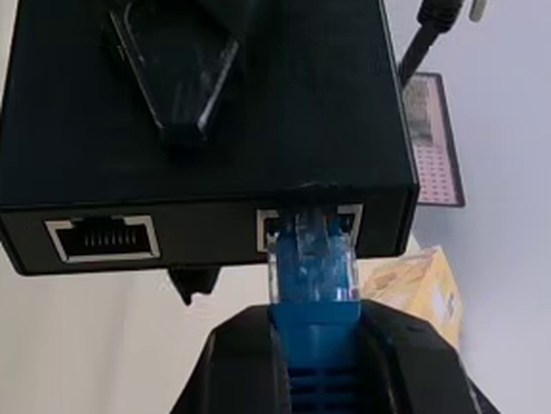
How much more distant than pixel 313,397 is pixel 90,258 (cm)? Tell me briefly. Roughly 2.7 cm.
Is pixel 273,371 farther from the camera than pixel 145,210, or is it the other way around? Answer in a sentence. I'd go with pixel 145,210.
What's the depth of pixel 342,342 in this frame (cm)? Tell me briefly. Looks like 8.8 cm.
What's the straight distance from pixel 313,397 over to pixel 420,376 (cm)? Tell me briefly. Looks like 1.6 cm.
